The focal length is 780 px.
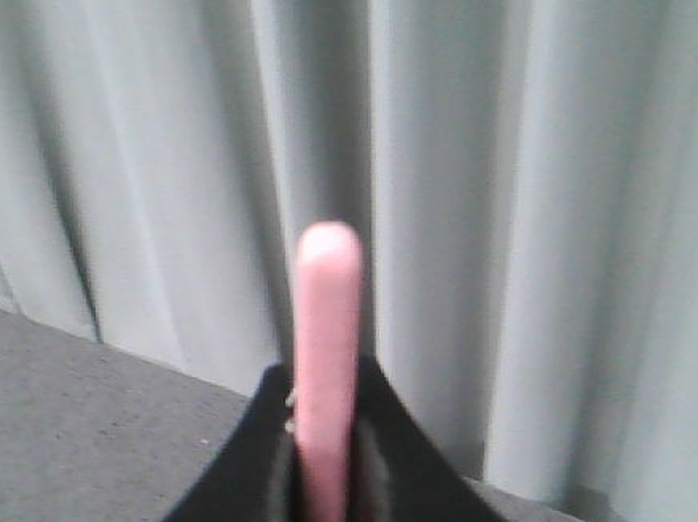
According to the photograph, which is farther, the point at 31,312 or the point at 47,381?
the point at 31,312

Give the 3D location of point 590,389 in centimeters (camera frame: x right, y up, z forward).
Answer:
(16.1, -8.5, 54.3)

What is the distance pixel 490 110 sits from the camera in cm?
48.3

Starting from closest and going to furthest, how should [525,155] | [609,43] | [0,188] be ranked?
[609,43]
[525,155]
[0,188]

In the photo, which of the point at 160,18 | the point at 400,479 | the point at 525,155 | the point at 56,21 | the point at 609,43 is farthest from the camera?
the point at 56,21

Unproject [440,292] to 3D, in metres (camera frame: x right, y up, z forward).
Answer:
(0.064, -0.021, 0.553)

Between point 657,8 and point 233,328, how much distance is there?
1.237 feet

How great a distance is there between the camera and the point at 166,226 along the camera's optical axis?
59.2 cm

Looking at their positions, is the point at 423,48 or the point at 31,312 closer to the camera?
the point at 423,48

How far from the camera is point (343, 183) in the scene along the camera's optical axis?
54.8 cm

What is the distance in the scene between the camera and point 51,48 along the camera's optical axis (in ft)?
1.902

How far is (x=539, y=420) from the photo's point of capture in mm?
542

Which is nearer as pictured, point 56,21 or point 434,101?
point 434,101

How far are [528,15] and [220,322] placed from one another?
1.086ft

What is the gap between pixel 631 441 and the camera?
1.806ft

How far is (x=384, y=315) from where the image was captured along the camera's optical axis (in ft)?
1.851

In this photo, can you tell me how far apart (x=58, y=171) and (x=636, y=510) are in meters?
0.510

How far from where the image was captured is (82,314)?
2.324 feet

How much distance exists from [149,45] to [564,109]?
269mm

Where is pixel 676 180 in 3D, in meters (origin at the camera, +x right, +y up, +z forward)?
(0.183, 0.046, 0.449)

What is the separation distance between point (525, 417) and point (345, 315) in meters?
0.482

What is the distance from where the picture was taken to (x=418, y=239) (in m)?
0.528

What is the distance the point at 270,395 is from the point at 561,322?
1.398 ft
